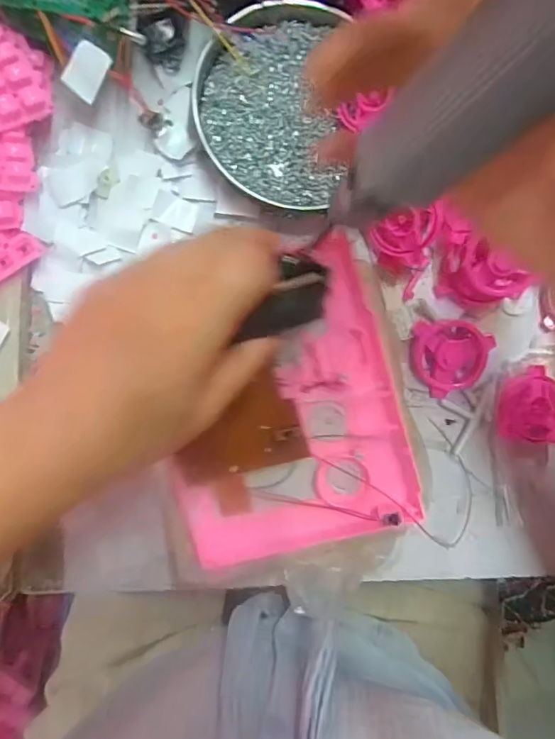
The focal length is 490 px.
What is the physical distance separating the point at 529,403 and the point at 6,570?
14.01 inches

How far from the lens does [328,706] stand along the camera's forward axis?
0.785ft

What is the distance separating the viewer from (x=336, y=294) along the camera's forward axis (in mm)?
263

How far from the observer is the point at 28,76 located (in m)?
0.289

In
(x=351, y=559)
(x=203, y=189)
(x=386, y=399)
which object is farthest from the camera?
(x=203, y=189)

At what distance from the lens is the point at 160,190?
0.325 metres

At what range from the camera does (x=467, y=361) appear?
338 millimetres

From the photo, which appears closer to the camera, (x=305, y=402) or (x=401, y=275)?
(x=305, y=402)

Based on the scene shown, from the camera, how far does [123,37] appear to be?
0.964ft

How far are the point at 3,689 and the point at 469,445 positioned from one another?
29.16 inches

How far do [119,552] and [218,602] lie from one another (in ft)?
0.333

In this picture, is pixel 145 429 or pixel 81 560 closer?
pixel 145 429

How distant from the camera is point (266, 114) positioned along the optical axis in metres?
0.335

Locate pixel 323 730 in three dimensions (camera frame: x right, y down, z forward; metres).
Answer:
(0.021, 0.166, 0.225)

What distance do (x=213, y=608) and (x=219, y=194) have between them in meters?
0.306

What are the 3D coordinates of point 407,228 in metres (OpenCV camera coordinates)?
(0.086, -0.093, 0.323)

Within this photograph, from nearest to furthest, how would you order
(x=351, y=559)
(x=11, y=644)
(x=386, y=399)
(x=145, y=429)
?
1. (x=145, y=429)
2. (x=386, y=399)
3. (x=351, y=559)
4. (x=11, y=644)

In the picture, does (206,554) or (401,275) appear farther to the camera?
(401,275)

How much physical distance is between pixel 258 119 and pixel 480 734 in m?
0.384

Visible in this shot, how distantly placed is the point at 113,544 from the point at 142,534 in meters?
0.020

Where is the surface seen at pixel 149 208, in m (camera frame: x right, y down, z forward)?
(-0.085, -0.107, 0.325)

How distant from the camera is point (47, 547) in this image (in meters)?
0.314

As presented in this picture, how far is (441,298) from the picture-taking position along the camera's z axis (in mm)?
345
